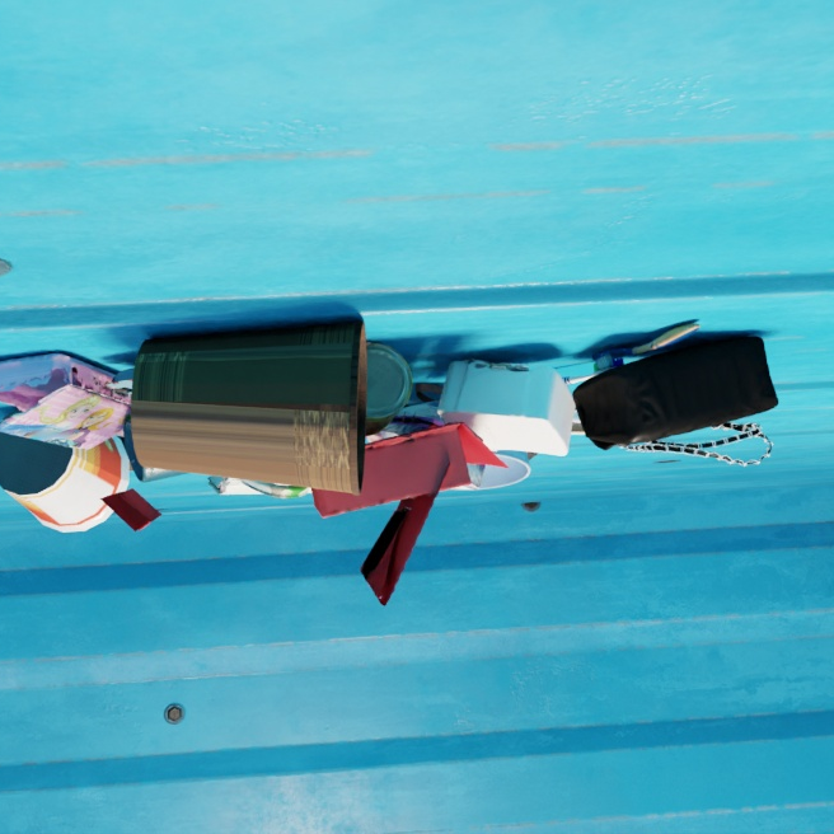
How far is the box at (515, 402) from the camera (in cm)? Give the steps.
Edges: (439, 401), (575, 412)
Physical span parallel to the image plane ~ 12.5 cm
Apparent span = sqrt((575 - 439)**2 + (412 - 401)**2) = 136 px
Focal length ~ 1170 px
Distance = focal length * physical span / apparent span = 1170 * 12.5 / 136 = 107.5 cm
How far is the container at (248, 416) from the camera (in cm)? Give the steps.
Edges: (130, 406), (365, 406)
Physical span parallel to the image plane ~ 18.0 cm
Apparent span = 365 - 130 = 235 px
Distance = focal length * physical span / apparent span = 1170 * 18.0 / 235 = 89.6 cm
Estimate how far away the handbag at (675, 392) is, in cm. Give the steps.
Edges: (584, 435), (768, 366)
Physical span parallel to the image plane ~ 17.8 cm
Apparent span = sqrt((768 - 584)**2 + (435 - 366)**2) = 197 px
Distance = focal length * physical span / apparent span = 1170 * 17.8 / 197 = 105.7 cm
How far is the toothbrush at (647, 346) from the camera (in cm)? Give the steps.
Edges: (593, 365), (700, 324)
Physical span parallel to the image plane ~ 10.0 cm
Apparent span = sqrt((700 - 593)**2 + (365 - 324)**2) = 115 px
Distance = focal length * physical span / apparent span = 1170 * 10.0 / 115 = 101.7 cm
